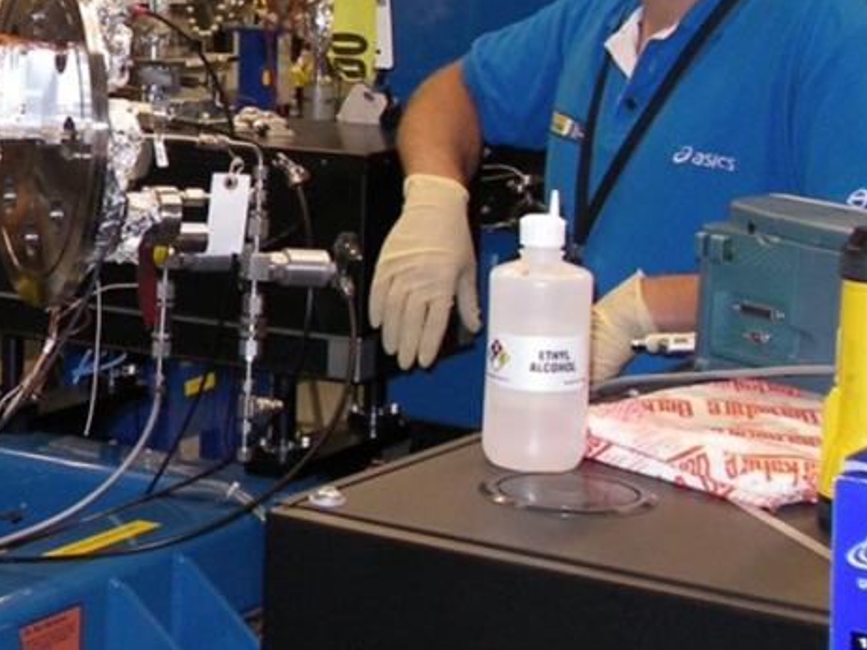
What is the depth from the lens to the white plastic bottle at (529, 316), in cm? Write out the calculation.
Edge pixels: (554, 191), (540, 474)
Physical size across the line of sight ≈ 19.1 cm
Apparent size = √((554 - 540)² + (474 - 191)²) = 283 px
Focal length ≈ 1900 px
Depth = focal length · physical size / apparent size = 1900 · 19.1 / 283 = 128.2 cm
